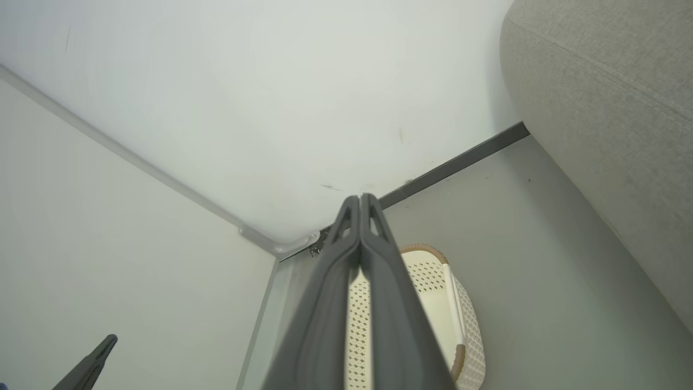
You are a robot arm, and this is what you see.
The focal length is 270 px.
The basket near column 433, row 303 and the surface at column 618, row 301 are 10.8in apart.
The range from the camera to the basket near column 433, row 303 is 20.5in.
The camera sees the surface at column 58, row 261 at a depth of 20.3in.
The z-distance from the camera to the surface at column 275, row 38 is 19.6in.
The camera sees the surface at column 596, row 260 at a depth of 15.6in.
